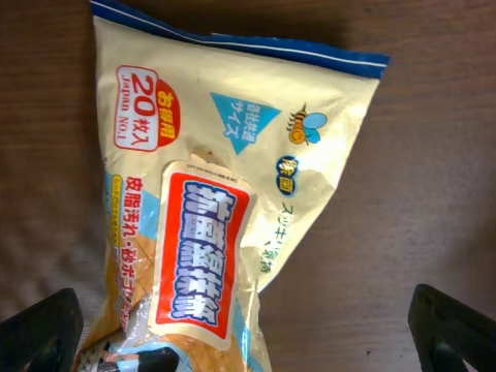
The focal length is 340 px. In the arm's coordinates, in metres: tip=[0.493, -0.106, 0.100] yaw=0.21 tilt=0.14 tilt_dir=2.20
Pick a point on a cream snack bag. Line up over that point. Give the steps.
Cream snack bag: at (227, 196)
Spot straight below the gripper: (253, 223)
Gap right in the image ≈ -0.012 m
Gap up in the image ≈ 0.009 m
Image right, in the arm's axes = (cos(yaw), sin(yaw)) = (cos(0.21), sin(0.21)) = (0.978, 0.208)
Image up, in the arm's axes = (-sin(yaw), cos(yaw)) = (-0.208, 0.978)
Move = gap right × image right + gap up × image up = -0.012 × (0.978, 0.208) + 0.009 × (-0.208, 0.978) = (-0.014, 0.006) m
New position = tip + move = (0.493, -0.106) + (-0.014, 0.006) = (0.479, -0.100) m
Length of the move = √((-0.014)² + 0.006²) = 0.015 m
Lined up before moving (within 0.02 m)? 0.015 < 0.02, so yes
